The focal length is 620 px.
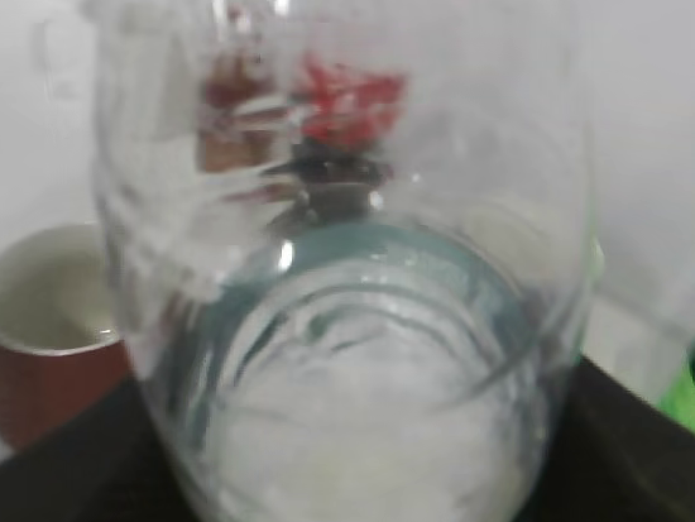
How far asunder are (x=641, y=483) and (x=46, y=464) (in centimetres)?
6.5

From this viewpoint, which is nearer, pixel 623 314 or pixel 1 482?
pixel 1 482

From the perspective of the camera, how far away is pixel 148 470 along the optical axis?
0.261 ft

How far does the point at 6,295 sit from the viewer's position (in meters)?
0.277

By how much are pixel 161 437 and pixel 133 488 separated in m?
0.010

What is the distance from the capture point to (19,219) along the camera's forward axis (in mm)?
385

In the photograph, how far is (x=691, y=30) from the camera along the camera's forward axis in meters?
0.321

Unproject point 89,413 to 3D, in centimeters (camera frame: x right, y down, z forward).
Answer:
(-3.4, 2.0, 8.5)

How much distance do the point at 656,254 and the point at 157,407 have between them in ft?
1.298

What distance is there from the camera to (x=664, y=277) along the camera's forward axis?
406mm

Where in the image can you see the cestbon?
[341,258]

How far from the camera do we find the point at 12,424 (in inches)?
10.31

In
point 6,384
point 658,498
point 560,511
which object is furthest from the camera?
point 6,384

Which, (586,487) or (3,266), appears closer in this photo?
(586,487)

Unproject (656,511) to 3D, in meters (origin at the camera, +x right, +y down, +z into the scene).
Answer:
(0.029, 0.024, 0.059)

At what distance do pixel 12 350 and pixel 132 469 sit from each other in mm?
201

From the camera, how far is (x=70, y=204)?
1.304 feet

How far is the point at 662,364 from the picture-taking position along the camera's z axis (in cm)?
36.2
